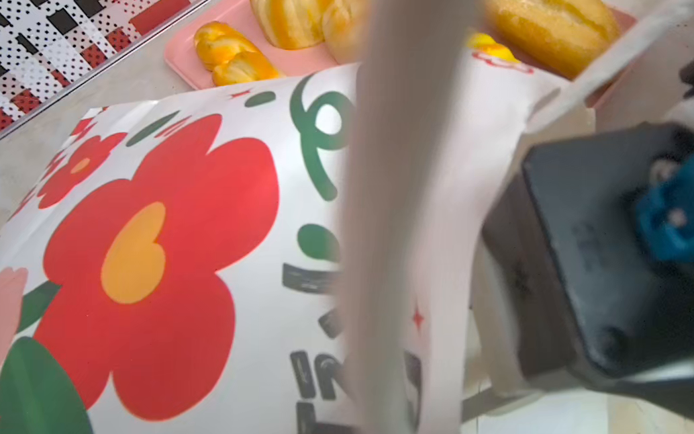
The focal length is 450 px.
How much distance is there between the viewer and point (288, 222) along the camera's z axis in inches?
5.39

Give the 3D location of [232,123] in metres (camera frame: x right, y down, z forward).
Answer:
(-0.039, -0.032, 0.167)

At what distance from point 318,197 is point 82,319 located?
7.4 cm

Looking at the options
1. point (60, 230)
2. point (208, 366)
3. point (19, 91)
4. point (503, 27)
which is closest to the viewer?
point (208, 366)

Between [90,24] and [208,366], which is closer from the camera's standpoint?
[208,366]

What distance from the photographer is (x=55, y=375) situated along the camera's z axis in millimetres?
140

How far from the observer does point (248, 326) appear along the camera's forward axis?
0.419 ft

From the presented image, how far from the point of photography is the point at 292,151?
14.8cm

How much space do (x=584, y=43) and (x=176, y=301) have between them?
284 millimetres

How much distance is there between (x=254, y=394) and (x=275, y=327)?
0.050 ft

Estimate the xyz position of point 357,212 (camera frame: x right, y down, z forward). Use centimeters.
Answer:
(0.2, -0.1, 6.8)

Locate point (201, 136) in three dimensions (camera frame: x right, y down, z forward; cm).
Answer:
(-5.0, -2.8, 17.0)

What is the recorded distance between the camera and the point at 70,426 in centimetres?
13.2

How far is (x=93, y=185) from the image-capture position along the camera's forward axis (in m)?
0.18

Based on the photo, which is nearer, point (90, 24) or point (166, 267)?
point (166, 267)

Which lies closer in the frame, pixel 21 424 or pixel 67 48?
pixel 21 424

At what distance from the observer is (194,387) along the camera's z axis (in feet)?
0.41

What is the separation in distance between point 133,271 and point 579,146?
12.8cm

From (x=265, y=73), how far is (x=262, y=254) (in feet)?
0.90

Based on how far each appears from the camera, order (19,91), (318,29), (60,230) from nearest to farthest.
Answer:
(60,230) < (318,29) < (19,91)

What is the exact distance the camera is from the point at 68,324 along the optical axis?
14.7cm

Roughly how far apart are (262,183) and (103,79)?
1.404ft

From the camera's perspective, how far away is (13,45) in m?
0.50
